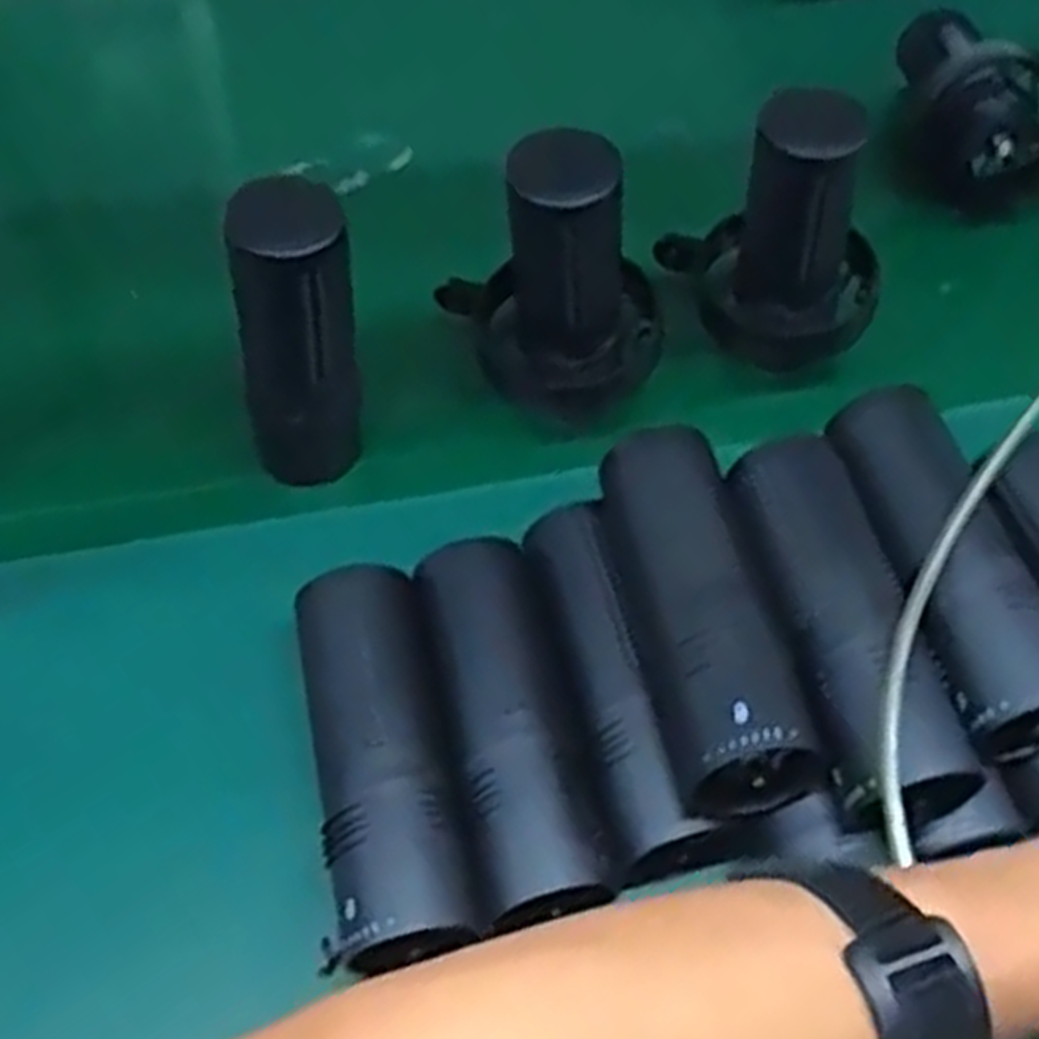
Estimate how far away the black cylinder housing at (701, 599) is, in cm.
53.3
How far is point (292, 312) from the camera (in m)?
0.590
